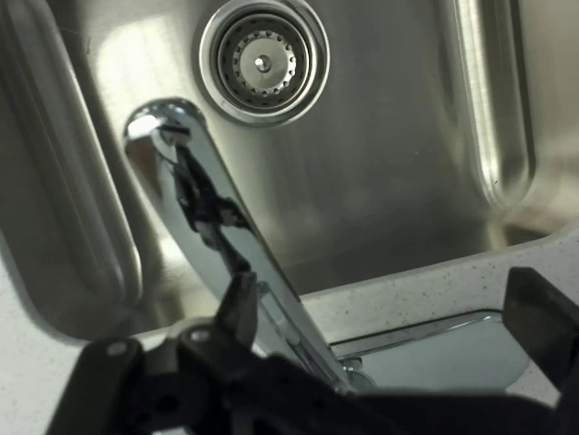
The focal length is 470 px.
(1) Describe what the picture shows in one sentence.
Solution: A dark gripper is held over a shiny chrome faucet and an empty stainless steel sink set in a pale speckled countertop.
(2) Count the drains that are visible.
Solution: There is one drain visible.
(3) What distance separates pixel <393, 260> from the spout seen at <206, 203>? A rough figure will do. Say it as you would aloud.
Solution: thirty-one centimetres
(4) Let me know the depth of the spout seen at <206, 203>. A rough figure will do. Say it as you would aloud.
Solution: fifteen centimetres
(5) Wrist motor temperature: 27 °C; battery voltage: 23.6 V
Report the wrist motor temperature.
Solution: The wrist motor temperature is 27 °C.
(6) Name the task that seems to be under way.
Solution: Possibly reaching for a faucet
(7) What's the range from the camera to pixel <560, 15>? A rough figure will do. Say it as you would aloud.
Solution: thirty-one centimetres
